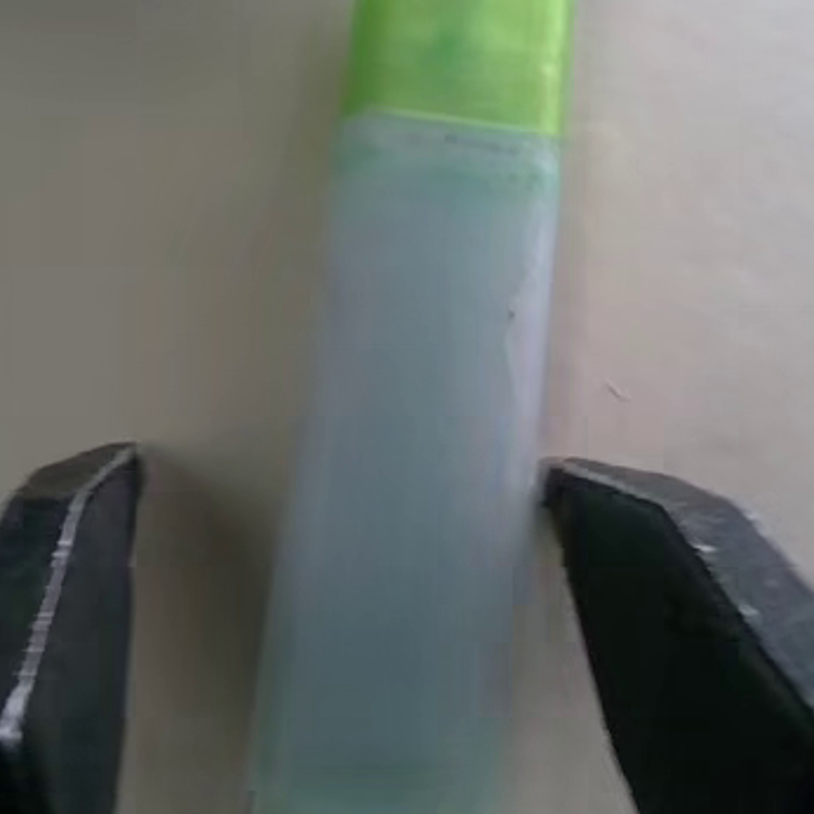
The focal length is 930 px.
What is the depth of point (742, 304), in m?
0.110
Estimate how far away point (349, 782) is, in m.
0.088
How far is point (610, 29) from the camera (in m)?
0.115
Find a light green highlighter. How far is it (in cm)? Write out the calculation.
Position in the image: (405, 554)
Edge pixels: (316, 365), (539, 397)
Span in the image = sqrt((539 - 316)^2 + (397 - 365)^2) = 225 px
Physical span: about 2.3 cm
Distance = focal length * physical span / span in the image = 930 * 2.3 / 225 = 9.5 cm
